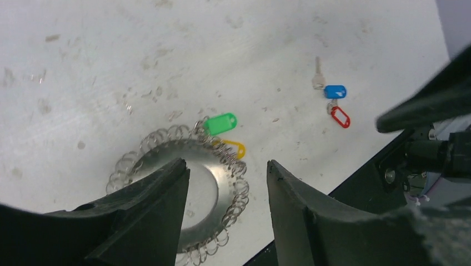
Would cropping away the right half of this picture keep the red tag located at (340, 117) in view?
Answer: no
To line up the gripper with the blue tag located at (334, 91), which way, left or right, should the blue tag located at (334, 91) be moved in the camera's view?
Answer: left
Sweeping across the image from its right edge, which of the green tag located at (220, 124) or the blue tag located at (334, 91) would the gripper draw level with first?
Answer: the blue tag
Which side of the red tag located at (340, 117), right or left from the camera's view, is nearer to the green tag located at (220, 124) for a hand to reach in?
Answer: left
